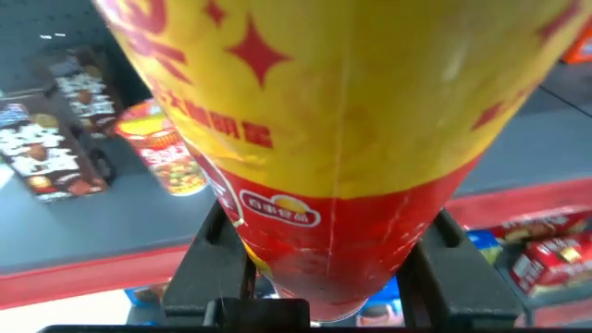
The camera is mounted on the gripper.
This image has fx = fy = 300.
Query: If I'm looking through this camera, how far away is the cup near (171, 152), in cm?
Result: 33.5
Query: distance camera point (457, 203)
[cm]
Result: 34.6
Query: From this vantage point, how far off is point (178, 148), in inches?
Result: 13.3
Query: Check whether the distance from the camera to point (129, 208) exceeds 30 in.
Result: no
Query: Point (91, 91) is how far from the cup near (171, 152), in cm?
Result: 22.8
